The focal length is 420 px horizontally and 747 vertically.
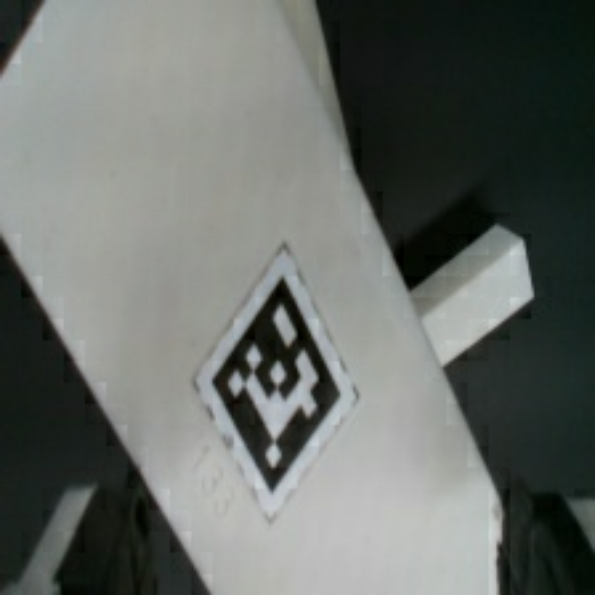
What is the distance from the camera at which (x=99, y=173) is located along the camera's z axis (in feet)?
0.268

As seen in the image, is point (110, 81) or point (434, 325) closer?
point (110, 81)

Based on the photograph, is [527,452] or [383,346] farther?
[527,452]

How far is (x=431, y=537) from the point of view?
0.313ft

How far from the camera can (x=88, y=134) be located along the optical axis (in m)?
0.081

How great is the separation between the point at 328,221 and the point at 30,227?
5.8 cm

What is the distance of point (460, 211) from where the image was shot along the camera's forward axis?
0.839 feet

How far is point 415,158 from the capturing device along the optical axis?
0.250 meters

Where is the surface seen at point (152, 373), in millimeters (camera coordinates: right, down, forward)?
(-31, 9, 88)

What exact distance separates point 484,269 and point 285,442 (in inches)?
6.96

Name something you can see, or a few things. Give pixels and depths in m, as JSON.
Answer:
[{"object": "cabinet", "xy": [187, 240], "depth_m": 0.084}, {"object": "white bar", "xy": [479, 280], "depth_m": 0.231}]

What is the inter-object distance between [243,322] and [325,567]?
0.037 meters

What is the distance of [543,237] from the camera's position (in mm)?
261

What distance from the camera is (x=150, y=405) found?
8.8cm

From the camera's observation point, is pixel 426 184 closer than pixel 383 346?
No

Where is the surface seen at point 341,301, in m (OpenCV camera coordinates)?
(0.008, 0.001, 0.087)

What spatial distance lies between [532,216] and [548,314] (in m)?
0.039

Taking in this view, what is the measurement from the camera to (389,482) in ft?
0.306
